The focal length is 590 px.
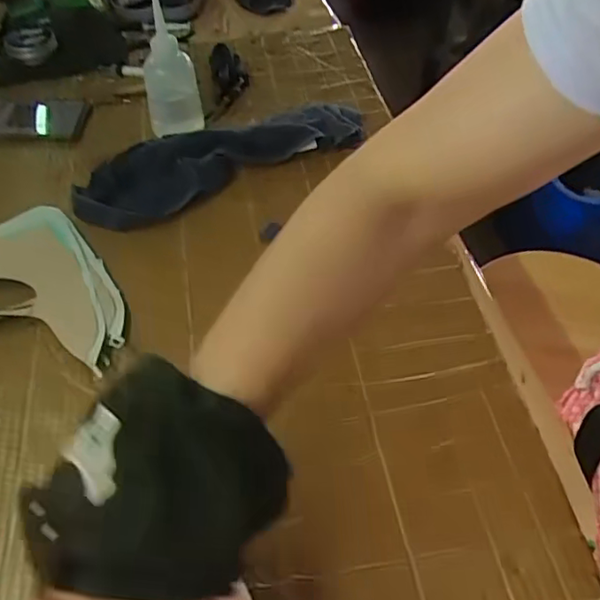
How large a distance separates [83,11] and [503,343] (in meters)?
0.740

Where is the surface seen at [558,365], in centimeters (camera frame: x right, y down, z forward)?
(32.6, 8.2, 74.1)

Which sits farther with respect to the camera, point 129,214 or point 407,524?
point 129,214

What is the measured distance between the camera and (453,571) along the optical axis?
0.430 m

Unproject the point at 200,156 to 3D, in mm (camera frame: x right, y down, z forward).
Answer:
(-115, -166, 682)

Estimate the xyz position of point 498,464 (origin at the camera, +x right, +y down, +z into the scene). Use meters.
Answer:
(0.162, 0.134, 0.481)

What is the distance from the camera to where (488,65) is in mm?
280

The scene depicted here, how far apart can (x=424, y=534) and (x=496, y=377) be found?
159 mm

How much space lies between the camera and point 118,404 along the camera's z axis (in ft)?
0.953

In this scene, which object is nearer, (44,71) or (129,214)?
(129,214)

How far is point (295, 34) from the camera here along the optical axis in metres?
0.899

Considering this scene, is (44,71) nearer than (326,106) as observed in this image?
No

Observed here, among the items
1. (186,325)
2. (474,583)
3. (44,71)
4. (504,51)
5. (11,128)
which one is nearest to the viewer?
(504,51)

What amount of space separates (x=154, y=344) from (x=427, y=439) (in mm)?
255

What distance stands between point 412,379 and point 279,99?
1.506 ft

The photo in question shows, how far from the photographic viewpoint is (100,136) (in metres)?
0.761

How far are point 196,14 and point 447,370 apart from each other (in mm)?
723

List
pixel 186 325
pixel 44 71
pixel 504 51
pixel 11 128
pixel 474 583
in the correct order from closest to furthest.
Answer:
1. pixel 504 51
2. pixel 474 583
3. pixel 186 325
4. pixel 11 128
5. pixel 44 71

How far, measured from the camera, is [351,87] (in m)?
0.802

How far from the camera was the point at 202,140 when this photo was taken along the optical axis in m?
0.683

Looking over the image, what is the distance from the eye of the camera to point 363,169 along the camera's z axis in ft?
1.052

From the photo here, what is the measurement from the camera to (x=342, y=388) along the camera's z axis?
526 mm

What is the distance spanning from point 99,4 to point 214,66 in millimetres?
245
